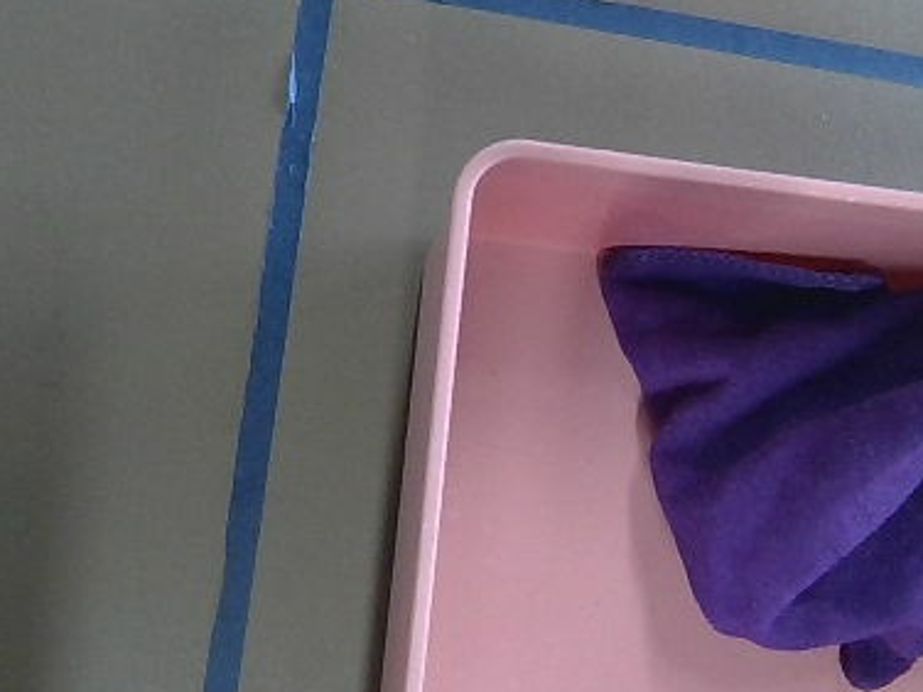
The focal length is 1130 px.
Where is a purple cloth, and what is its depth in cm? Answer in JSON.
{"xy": [865, 472], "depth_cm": 32.0}
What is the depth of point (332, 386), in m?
0.345
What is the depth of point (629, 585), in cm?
35.1
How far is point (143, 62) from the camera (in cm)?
34.0
